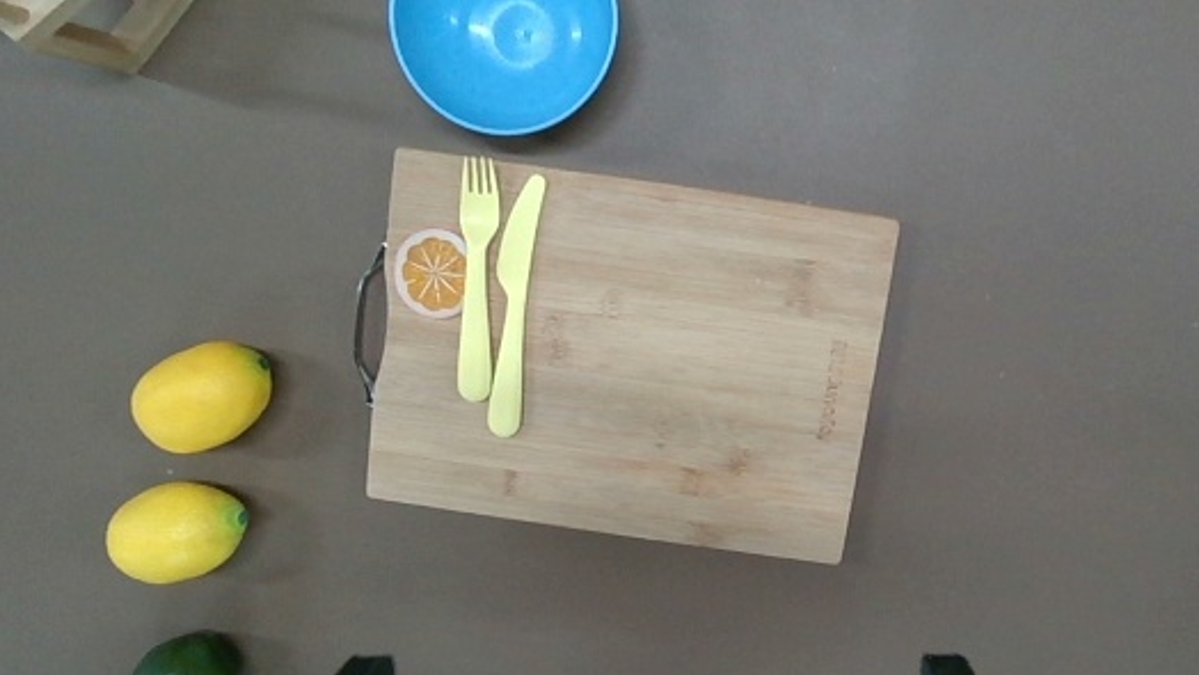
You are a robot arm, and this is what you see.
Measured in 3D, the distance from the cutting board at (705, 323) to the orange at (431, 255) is 0.18 m.
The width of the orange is 0.05 m.
